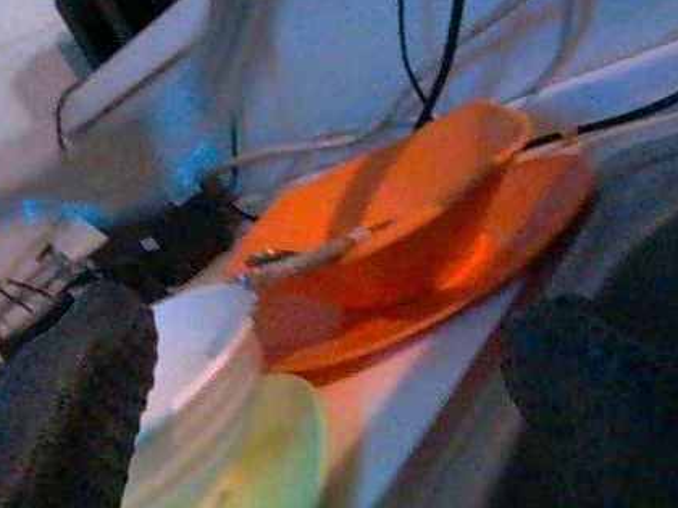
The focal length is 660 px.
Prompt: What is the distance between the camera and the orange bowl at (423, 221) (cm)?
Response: 28.7 centimeters.

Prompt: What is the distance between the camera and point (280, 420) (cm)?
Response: 28.4 centimeters.

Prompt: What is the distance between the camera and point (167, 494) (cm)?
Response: 21.9 centimeters.

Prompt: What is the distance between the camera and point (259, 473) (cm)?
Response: 26.1 centimeters.

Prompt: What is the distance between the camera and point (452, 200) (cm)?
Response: 28.7 centimeters.

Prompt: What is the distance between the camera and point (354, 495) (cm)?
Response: 23.6 centimeters.

